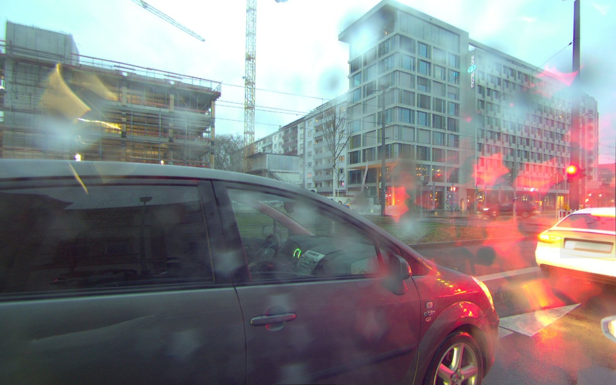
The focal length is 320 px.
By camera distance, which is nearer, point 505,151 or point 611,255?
point 611,255

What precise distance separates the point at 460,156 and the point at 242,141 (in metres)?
44.8

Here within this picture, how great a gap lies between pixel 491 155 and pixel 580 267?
70454mm

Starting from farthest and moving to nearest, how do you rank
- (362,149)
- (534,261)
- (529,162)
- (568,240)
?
(529,162), (362,149), (534,261), (568,240)

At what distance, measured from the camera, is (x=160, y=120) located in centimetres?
4030

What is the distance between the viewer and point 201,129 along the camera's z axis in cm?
4250

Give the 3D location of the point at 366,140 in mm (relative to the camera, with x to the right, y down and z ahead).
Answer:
(10982, -10126, 61660)

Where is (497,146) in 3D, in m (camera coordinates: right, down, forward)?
(39.83, -9.96, 67.25)

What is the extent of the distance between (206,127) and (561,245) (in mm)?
42162

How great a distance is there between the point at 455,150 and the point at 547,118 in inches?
1335

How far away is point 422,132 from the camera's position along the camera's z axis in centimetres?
5905

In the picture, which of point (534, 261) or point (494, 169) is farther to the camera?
point (494, 169)

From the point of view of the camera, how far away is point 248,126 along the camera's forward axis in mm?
65866

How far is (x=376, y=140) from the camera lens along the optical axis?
59.0 metres

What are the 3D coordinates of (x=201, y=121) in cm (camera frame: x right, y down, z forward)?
(-1565, -1015, 4545)

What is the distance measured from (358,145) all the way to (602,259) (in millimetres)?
59886

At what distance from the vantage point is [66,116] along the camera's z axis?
119 ft

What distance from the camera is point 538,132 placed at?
75741mm

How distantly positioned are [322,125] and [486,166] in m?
65.0

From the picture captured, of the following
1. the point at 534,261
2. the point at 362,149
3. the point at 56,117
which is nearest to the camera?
the point at 534,261

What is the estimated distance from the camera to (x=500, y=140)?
68.3 m

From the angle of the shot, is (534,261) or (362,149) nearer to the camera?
(534,261)

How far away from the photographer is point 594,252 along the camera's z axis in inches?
197
